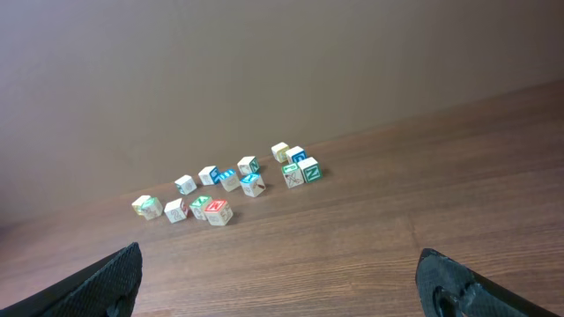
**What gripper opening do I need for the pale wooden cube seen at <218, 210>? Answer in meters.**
About 0.044 meters across.

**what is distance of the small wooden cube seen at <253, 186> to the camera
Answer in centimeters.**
Somewhere near 50.3 centimeters.

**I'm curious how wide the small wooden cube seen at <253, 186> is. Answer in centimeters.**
I'd estimate 3.8 centimeters.

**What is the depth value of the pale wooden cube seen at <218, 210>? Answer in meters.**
About 0.453 meters from the camera.

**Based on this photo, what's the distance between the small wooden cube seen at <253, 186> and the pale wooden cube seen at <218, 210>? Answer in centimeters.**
About 8.0 centimeters, straight-line.

